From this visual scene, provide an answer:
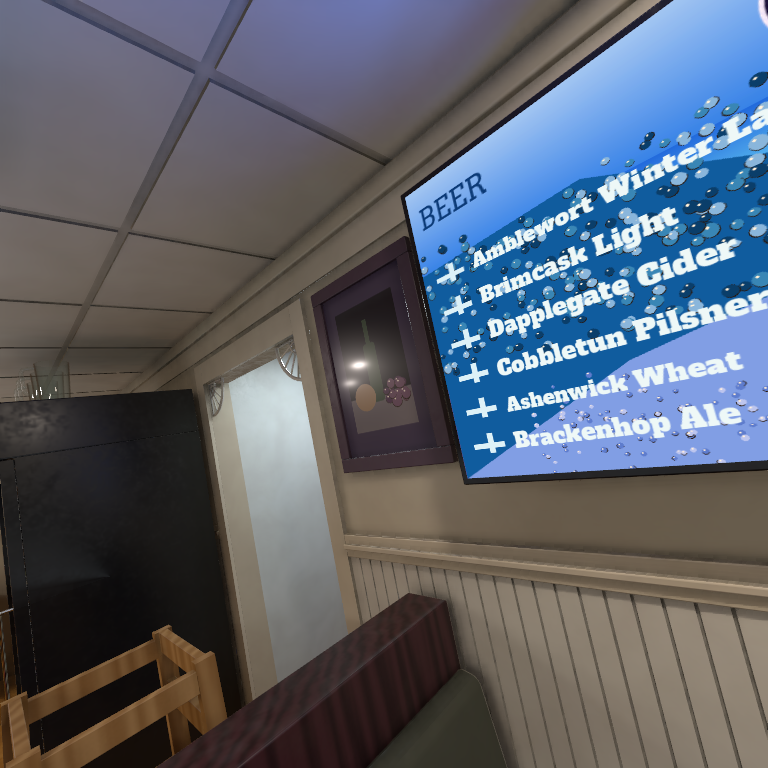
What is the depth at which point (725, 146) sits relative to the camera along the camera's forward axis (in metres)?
0.539

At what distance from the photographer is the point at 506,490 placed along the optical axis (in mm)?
935

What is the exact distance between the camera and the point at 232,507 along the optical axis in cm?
204.6

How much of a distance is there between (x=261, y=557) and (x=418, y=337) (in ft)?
6.147

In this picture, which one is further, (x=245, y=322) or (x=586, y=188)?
(x=245, y=322)

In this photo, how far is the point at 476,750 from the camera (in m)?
0.888

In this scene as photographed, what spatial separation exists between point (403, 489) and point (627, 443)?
0.656 meters

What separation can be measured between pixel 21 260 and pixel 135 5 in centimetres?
94.0

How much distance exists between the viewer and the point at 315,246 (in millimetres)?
1336

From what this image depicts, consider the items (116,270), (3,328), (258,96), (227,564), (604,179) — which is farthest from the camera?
(227,564)

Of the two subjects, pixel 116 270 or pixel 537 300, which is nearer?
pixel 537 300

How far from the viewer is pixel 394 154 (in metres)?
1.060

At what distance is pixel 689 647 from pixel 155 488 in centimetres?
203.5

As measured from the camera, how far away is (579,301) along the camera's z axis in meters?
0.680

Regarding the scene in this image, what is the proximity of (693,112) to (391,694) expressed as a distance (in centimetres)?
117.4

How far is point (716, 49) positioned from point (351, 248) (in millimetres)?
888

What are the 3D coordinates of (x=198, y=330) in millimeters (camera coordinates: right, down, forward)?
(-959, -277, 2041)

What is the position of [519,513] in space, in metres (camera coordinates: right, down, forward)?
(0.314, 0.301, 0.916)

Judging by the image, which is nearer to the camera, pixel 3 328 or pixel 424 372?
pixel 424 372

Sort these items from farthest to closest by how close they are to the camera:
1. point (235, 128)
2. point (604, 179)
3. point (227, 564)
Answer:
1. point (227, 564)
2. point (235, 128)
3. point (604, 179)

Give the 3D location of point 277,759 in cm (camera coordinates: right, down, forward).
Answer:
(-17.9, 63.3, 66.5)

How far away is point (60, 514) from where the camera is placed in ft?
5.383

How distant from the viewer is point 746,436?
54.4 centimetres
